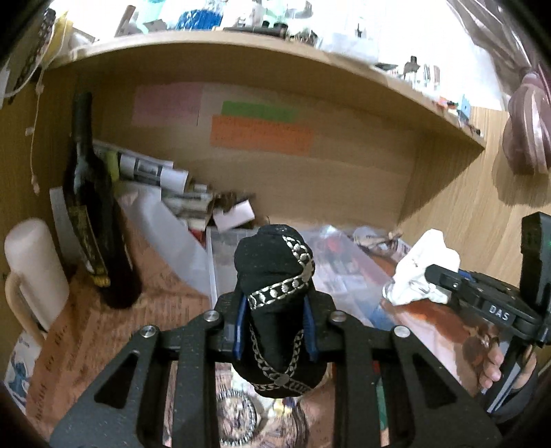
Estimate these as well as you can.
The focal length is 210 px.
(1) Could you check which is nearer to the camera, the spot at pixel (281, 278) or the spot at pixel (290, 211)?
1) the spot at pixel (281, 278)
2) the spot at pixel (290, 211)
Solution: 1)
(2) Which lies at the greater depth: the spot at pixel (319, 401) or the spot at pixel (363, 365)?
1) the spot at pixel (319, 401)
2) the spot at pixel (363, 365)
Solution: 1)
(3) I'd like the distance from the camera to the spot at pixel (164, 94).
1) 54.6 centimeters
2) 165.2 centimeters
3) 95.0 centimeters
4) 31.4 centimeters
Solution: 4)
